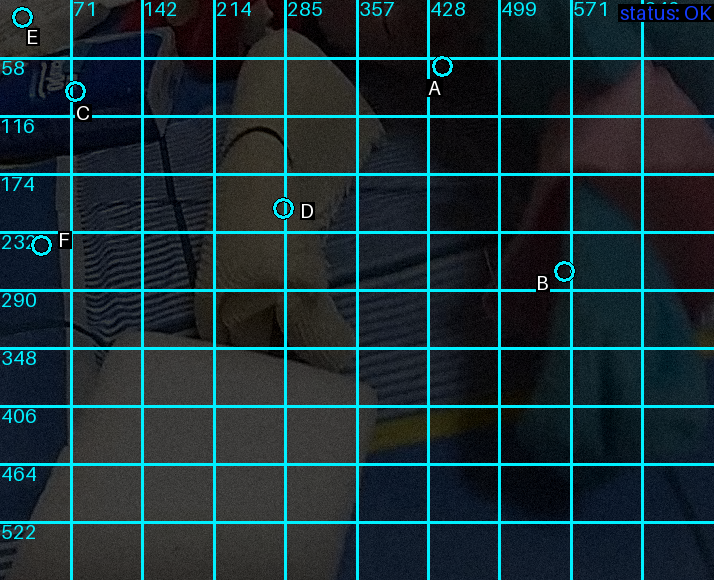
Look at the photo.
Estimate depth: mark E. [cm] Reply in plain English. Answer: Mark E sits about 26.3cm away.
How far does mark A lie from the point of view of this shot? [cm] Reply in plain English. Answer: I'd say 23.2cm.
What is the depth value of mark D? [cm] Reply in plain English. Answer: Somewhere near 13.4cm.
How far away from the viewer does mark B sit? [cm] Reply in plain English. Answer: 11.6cm, roughly.
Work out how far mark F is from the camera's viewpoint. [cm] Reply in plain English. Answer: Roughly 18.9cm.
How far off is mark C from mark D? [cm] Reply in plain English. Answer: 12.4cm
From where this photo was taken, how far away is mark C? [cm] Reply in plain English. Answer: I'd estimate 21.1cm.
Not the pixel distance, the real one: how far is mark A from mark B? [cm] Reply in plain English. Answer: Estimated: 13.9cm.
